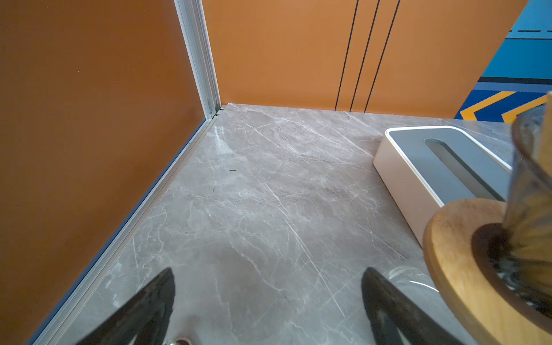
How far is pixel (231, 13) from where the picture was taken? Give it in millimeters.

Roughly 421 millimeters from the viewpoint.

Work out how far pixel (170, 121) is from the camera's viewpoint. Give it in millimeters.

413 millimeters from the camera.

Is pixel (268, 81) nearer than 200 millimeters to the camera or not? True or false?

False.

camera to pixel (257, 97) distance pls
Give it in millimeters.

About 533 millimeters.

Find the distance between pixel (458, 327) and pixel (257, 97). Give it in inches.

Just about 20.5 inches.

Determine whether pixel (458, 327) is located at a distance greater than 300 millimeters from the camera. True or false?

False.

